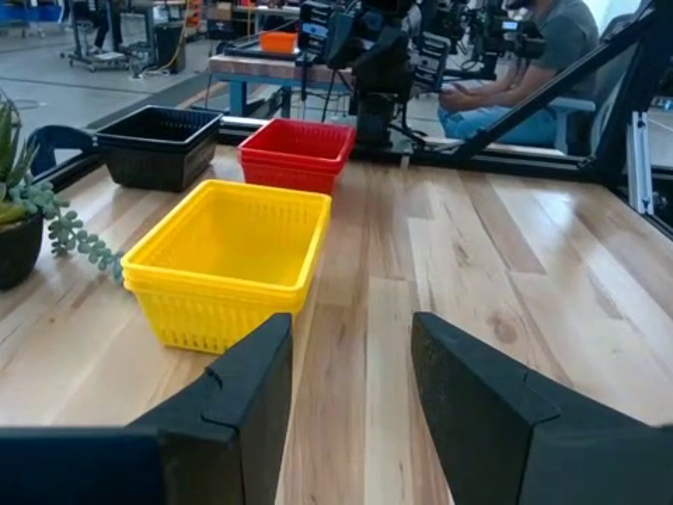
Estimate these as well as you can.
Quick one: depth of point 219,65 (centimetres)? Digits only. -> 158.2
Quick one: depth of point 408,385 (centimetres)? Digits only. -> 30.3
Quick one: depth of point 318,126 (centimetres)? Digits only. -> 60.3
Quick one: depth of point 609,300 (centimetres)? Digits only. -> 41.9
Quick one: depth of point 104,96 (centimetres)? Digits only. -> 346.5
